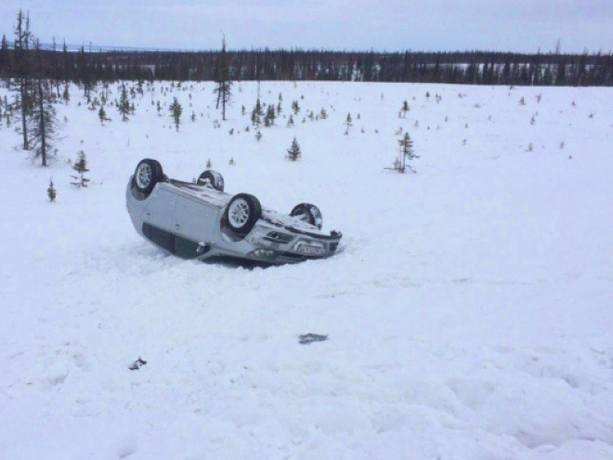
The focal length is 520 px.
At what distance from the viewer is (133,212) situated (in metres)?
8.52

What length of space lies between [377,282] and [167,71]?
5373 centimetres

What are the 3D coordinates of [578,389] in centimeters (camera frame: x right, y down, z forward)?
(199, 117, 393)

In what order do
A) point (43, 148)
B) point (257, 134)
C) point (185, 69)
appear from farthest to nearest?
point (185, 69) → point (257, 134) → point (43, 148)

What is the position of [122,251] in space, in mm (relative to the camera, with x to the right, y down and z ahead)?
(-3270, 379, 9055)

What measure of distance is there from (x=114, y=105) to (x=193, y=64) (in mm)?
41982

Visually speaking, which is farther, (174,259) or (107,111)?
(107,111)

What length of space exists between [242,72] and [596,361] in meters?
63.5

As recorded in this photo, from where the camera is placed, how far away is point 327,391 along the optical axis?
418 centimetres

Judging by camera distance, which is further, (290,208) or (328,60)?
(328,60)

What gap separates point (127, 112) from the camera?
25.4 m

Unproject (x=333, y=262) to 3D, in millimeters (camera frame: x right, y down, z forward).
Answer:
(405, 486, 7799)

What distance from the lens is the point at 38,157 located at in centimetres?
1854

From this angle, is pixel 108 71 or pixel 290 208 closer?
pixel 290 208

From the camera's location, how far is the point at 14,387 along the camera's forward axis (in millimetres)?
4533

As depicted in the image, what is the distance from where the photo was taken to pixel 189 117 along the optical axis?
2595 cm

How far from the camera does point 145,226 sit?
330 inches

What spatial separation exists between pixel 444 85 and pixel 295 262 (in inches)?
1109

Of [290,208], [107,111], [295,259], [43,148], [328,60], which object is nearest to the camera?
[295,259]

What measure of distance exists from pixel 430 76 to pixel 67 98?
34372mm

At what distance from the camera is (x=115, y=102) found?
28390 millimetres

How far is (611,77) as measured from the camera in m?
41.5

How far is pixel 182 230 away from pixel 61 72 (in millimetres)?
38245
